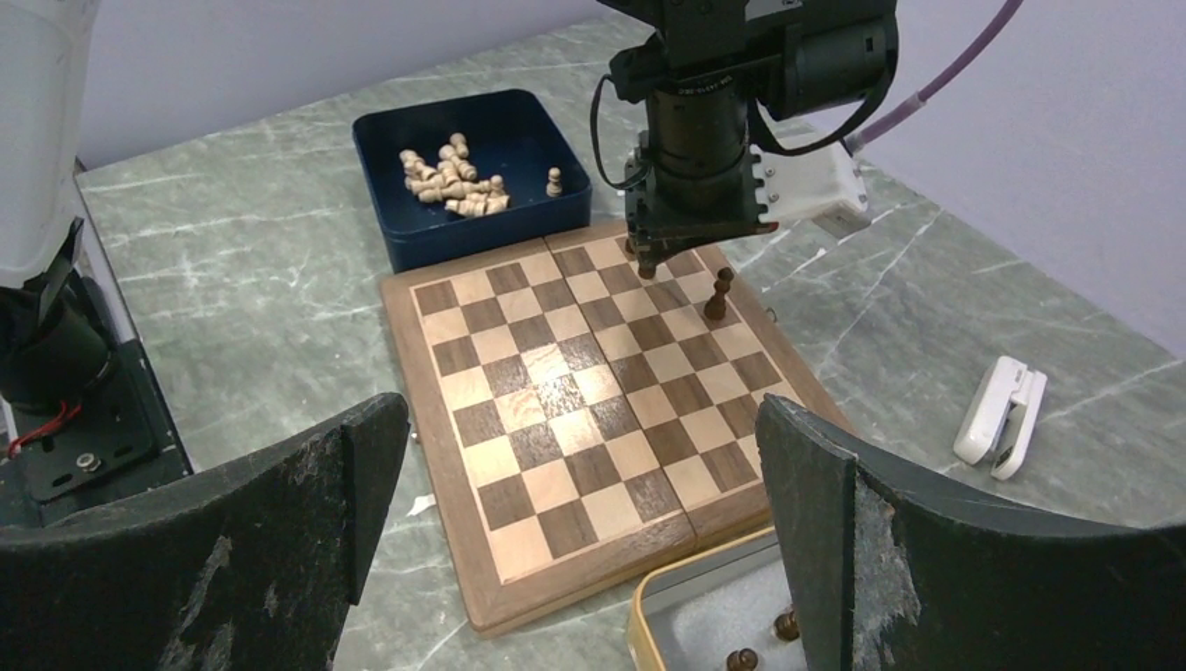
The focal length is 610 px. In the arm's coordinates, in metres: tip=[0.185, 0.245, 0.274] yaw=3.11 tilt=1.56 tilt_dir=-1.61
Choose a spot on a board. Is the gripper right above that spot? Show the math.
Board: at (586, 392)
Going straight down, the gripper lands at: (563, 653)
Error right in the image ≈ 0.009 m
Error up in the image ≈ 0.166 m
Image right, in the arm's axes = (cos(yaw), sin(yaw)) = (cos(3.11), sin(3.11)) = (-1.000, 0.032)
Image up, in the arm's axes = (-sin(yaw), cos(yaw)) = (-0.032, -1.000)
Move = error right × image right + error up × image up = 0.009 × (-1.000, 0.032) + 0.166 × (-0.032, -1.000) = (-0.014, -0.166) m
Target = tip + move = (0.185, 0.245) + (-0.014, -0.166) = (0.171, 0.079) m
Distance to move = √((-0.014)² + (-0.166)²) = 0.167 m
Lined up (within 0.02 m)? 0.167 ≥ 0.02, so no
